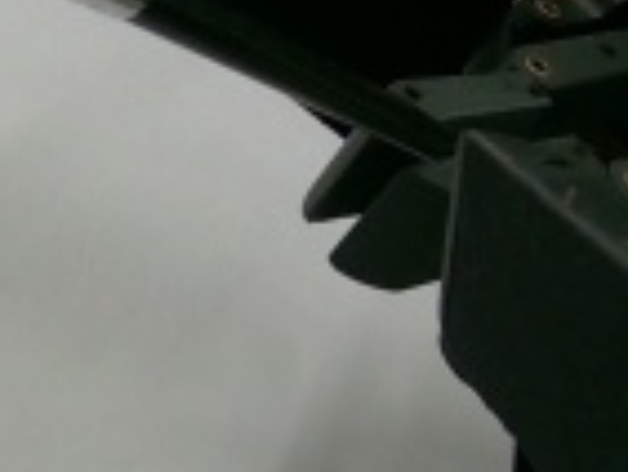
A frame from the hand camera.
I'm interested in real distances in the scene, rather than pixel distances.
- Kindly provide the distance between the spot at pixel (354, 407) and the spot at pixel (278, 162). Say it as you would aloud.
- one hundred forty-four millimetres
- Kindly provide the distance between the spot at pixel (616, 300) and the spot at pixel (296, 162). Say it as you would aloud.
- three hundred ninety-four millimetres
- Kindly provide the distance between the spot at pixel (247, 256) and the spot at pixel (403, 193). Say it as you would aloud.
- two hundred thirty-eight millimetres
